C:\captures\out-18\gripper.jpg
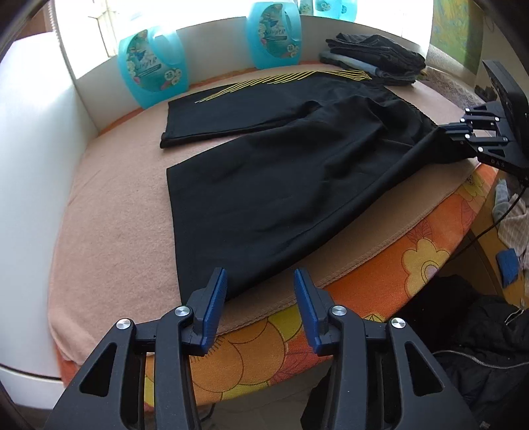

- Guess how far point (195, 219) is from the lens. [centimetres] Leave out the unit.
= 17.3
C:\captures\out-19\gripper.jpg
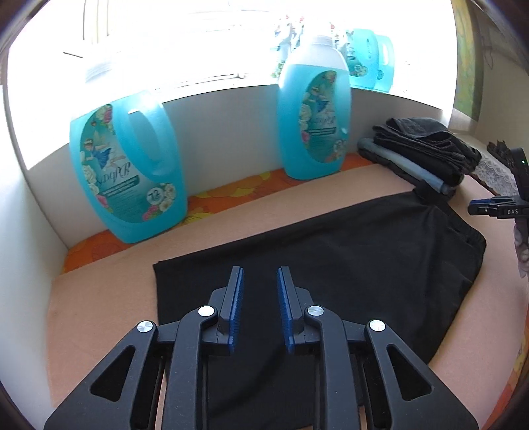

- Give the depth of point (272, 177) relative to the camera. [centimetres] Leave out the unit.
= 40.3
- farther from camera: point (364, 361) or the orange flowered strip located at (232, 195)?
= orange flowered strip located at (232, 195)
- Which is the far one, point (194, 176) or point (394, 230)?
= point (194, 176)
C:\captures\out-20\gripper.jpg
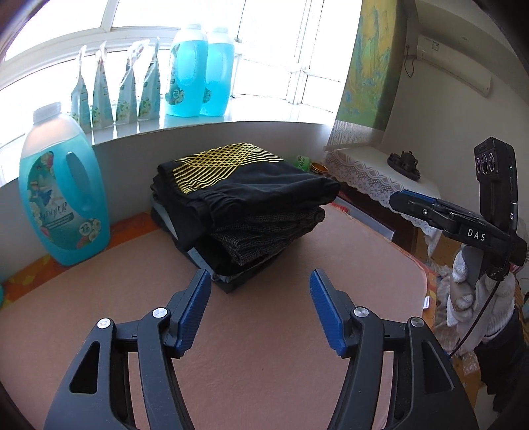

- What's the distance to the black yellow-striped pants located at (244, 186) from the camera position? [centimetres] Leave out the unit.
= 26.0
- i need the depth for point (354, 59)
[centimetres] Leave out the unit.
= 60.3
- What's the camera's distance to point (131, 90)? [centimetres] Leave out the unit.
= 35.1
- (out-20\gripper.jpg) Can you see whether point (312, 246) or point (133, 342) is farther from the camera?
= point (312, 246)
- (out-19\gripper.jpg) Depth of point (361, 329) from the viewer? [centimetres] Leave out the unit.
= 6.8
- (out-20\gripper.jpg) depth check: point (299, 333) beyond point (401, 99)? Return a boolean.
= false
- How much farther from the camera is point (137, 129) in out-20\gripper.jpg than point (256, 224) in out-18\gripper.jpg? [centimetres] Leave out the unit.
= 18.2
